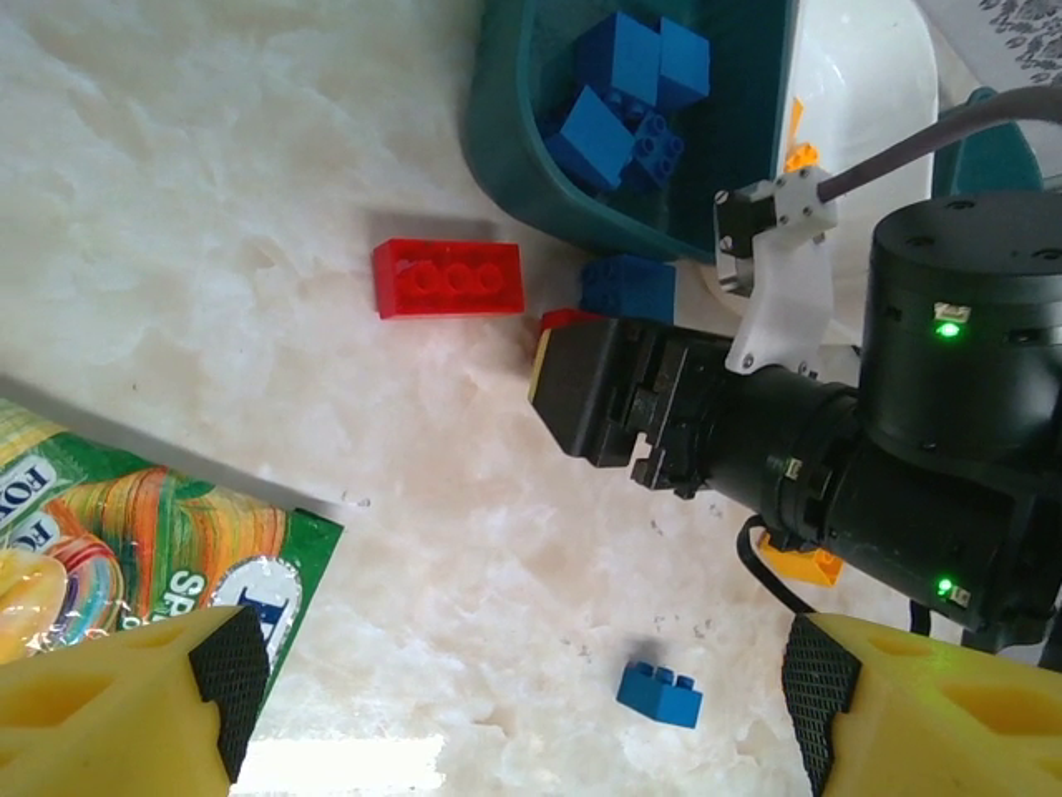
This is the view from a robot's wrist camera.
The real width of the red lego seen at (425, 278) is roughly 3.1 cm.
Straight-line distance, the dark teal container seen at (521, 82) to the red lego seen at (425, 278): 8.5 cm.
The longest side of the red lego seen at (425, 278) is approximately 6.7 cm.
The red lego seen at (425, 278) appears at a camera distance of 27.5 cm.
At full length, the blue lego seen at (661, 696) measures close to 4.2 cm.
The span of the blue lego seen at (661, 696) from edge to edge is 2.7 cm.
